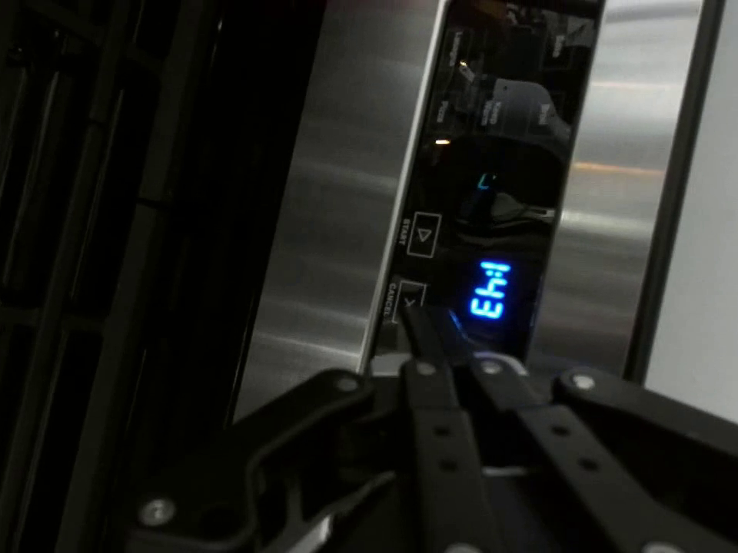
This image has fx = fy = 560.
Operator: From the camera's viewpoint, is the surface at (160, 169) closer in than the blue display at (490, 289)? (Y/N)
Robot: N
